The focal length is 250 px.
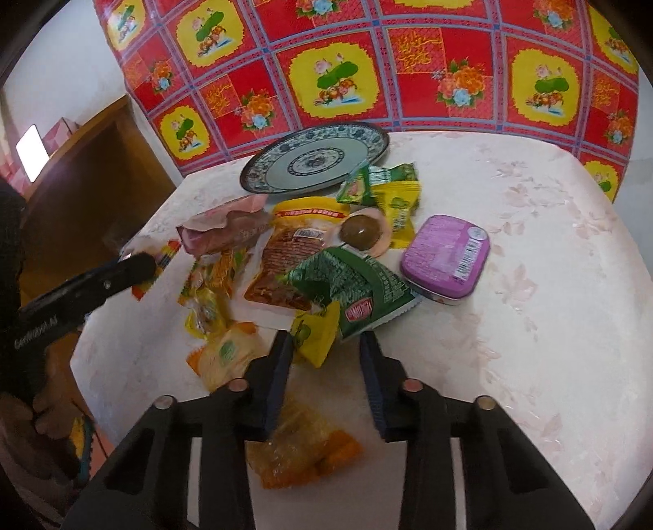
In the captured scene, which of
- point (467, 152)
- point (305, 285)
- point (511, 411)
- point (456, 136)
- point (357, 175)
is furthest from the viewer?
point (456, 136)

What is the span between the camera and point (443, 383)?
0.106 metres

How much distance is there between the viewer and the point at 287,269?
6.71 inches

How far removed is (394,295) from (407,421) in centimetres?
7.0

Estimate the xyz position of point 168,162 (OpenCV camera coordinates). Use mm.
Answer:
(-344, -241, 424)

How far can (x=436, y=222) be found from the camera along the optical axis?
14.9cm

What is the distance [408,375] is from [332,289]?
0.059m

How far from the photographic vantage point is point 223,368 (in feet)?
0.395

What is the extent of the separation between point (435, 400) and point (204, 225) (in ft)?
0.601

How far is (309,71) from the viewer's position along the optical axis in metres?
0.250

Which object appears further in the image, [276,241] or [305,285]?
[276,241]

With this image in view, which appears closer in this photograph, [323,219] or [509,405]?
[509,405]

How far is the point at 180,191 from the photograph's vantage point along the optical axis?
365mm

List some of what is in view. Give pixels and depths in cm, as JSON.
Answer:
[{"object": "yellow sachet", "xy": [316, 332], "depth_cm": 11.5}]

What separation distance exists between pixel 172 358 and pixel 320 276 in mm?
134

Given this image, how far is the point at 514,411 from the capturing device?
8.3 cm

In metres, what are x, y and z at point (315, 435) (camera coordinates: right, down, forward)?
(-0.005, 0.071, 0.094)

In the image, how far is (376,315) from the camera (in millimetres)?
118
